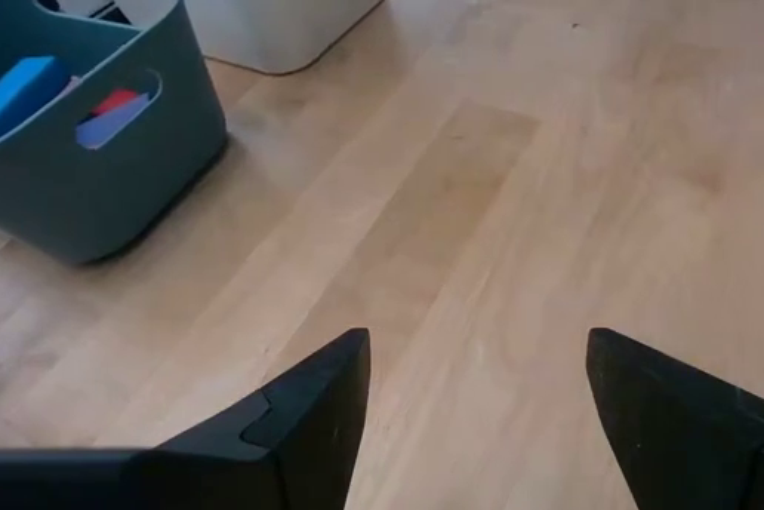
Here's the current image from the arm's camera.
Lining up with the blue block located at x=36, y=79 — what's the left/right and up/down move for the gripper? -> 23.3 cm left; 6.6 cm up
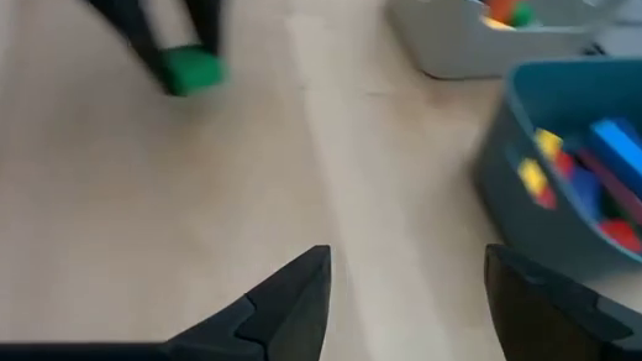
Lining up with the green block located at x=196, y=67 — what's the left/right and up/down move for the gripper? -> 11.9 cm left; 4.1 cm up
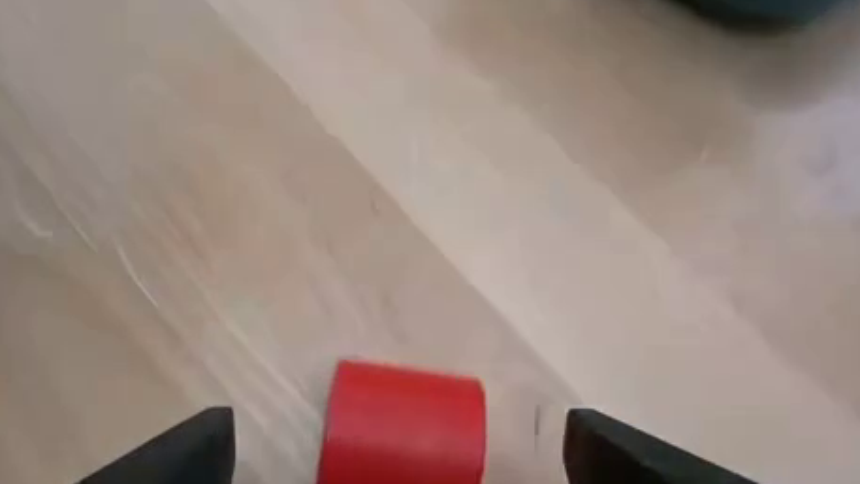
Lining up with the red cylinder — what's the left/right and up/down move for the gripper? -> 0.1 cm right; 0.4 cm down
